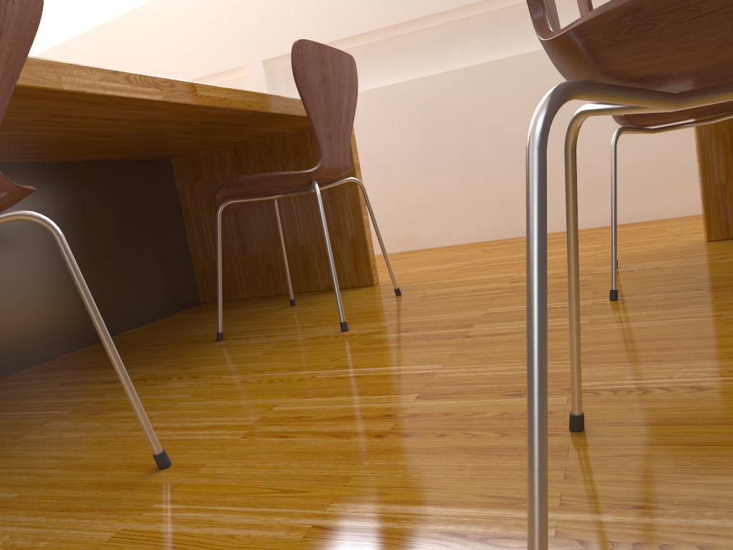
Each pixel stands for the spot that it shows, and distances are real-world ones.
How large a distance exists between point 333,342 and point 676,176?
1.90 meters

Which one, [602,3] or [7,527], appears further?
[602,3]

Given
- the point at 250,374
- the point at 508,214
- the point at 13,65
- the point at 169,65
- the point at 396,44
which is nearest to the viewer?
the point at 13,65

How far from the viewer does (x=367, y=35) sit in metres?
3.05

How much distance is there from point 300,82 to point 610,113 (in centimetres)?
103

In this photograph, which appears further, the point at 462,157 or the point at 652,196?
the point at 462,157

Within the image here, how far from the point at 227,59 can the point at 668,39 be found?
10.6 feet

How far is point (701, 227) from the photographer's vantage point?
2248mm

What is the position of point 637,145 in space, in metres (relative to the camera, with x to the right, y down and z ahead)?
(1.13, -0.54, 2.66)

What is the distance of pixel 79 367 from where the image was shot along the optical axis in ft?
5.33

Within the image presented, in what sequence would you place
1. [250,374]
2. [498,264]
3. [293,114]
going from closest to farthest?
[250,374] < [293,114] < [498,264]

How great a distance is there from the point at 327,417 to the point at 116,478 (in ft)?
0.98

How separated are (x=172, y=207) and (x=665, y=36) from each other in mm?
2197

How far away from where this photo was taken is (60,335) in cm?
184

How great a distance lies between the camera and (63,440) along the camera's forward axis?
3.44 ft

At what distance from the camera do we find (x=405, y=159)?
3.03 metres

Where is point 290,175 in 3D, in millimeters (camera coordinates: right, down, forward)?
(-183, -241, 1534)

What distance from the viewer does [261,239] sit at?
2293 mm

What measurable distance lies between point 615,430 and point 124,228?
5.88ft

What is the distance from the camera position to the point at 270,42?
3.17m

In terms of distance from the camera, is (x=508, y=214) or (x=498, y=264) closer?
(x=498, y=264)

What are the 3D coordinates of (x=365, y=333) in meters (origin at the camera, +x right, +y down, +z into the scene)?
(0.00, 0.13, 1.46)

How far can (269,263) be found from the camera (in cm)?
230
